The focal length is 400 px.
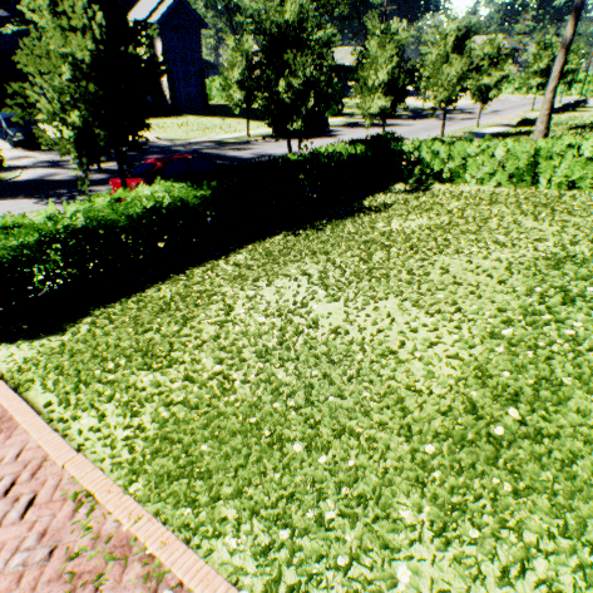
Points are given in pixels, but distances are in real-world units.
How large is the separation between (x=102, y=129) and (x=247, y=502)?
9884mm

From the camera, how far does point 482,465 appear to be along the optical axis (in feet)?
11.1

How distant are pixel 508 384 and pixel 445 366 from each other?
3.22 ft

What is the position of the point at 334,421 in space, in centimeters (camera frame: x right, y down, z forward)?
(41, 134, 437)

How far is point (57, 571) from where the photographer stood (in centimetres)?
336

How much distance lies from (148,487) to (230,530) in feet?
3.17

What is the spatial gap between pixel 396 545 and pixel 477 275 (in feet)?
16.9

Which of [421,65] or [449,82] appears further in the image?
[421,65]

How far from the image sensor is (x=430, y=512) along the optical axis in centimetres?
323

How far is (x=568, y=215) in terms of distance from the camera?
9.61 meters

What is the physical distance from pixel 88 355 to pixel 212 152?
1964cm

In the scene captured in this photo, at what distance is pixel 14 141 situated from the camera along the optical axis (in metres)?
22.8

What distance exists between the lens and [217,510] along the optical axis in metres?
3.57

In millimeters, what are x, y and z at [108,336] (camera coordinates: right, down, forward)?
(-3169, 663, 6914)

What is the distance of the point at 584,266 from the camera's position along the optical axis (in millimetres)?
5933

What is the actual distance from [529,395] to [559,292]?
96.8 inches

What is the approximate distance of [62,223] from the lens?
7.74m

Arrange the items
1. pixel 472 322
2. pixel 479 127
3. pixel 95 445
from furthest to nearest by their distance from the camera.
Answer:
pixel 479 127
pixel 472 322
pixel 95 445

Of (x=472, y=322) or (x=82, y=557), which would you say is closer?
(x=82, y=557)

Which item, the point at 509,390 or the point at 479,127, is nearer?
the point at 509,390

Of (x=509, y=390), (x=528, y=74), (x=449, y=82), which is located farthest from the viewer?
(x=528, y=74)

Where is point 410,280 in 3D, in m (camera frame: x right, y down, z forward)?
(2.09, -0.31, 7.24)

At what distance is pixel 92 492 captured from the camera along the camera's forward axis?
3971 mm
